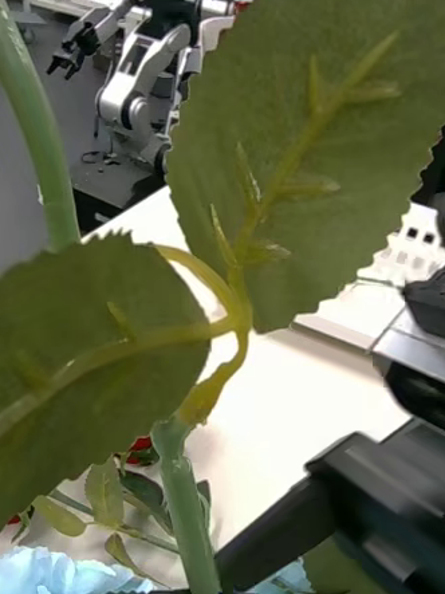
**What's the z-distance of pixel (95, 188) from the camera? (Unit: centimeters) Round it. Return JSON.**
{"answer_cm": 232}

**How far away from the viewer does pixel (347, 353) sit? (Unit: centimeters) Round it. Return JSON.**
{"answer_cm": 65}

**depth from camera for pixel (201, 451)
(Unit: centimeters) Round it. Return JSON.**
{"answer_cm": 48}

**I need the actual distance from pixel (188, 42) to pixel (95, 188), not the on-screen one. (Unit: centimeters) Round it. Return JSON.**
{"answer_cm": 69}

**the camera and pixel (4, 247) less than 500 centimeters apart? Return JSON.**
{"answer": true}

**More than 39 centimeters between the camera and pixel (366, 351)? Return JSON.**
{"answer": true}

